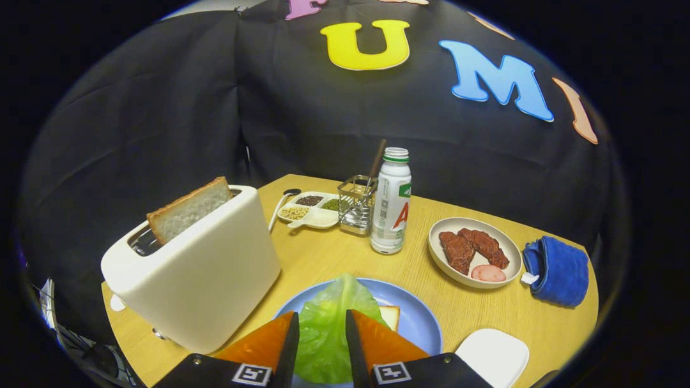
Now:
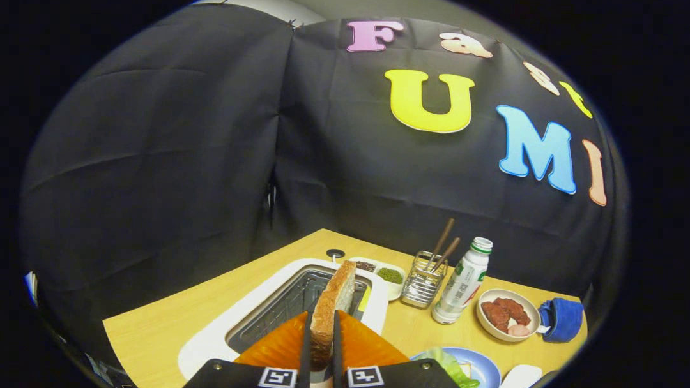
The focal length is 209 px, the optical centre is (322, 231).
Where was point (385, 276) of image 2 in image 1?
[331, 205]
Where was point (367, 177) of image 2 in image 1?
[318, 121]
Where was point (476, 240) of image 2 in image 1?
[388, 149]
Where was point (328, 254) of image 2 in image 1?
[284, 193]
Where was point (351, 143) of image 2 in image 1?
[299, 94]
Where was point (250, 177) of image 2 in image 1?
[219, 144]
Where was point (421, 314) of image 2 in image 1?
[359, 242]
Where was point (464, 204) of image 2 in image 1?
[419, 132]
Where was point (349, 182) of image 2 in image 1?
[304, 129]
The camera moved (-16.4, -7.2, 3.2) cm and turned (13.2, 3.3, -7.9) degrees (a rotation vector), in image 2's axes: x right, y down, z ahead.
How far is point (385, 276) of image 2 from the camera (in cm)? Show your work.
In image 1: (331, 205)
Lens distortion: too large to triangulate
Depth ~ 48.6 cm
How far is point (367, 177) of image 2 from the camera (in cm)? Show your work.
In image 1: (318, 121)
Lens distortion: too large to triangulate
Depth ~ 72.1 cm
